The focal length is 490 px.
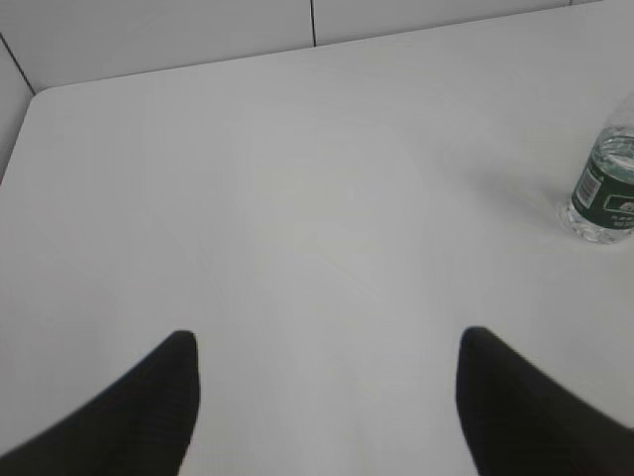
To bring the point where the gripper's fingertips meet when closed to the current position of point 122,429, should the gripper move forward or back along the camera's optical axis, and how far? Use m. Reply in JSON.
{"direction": "back", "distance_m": 0.041}

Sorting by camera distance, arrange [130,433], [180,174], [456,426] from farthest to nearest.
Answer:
[180,174]
[456,426]
[130,433]

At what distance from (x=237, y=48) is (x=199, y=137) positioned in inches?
6.91

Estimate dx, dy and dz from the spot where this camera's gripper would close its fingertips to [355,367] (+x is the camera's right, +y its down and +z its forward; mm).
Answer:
(27, 77, 257)

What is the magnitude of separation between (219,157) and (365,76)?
0.751ft

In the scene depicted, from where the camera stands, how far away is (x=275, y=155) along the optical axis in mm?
551

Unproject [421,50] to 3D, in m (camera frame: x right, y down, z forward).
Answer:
(0.145, -0.238, 0.679)

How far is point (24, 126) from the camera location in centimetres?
62.1

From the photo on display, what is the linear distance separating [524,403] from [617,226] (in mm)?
397

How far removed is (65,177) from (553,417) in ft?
1.887

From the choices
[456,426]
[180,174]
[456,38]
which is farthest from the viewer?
[456,38]

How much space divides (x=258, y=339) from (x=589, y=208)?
0.301 metres

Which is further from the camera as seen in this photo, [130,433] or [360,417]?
[360,417]

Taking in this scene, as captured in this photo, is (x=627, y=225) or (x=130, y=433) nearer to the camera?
(x=130, y=433)

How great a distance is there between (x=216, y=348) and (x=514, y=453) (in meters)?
0.334

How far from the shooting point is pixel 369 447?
338 mm

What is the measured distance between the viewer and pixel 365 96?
615 millimetres

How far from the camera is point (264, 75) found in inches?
26.01

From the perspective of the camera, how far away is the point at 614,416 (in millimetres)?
341

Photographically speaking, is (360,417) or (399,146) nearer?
(360,417)

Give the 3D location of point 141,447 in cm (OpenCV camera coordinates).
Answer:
(-3.1, 4.0, 8.7)

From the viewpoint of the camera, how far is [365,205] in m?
0.490

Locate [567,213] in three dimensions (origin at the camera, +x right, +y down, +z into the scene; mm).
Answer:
(236, -8, 464)

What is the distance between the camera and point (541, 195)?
0.482 meters

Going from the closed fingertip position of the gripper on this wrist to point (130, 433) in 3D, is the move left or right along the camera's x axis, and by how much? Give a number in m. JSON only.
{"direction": "left", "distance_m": 0.034}

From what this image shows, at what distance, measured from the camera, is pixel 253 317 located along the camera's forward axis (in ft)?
1.354

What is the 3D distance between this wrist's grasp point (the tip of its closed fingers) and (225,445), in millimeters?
266
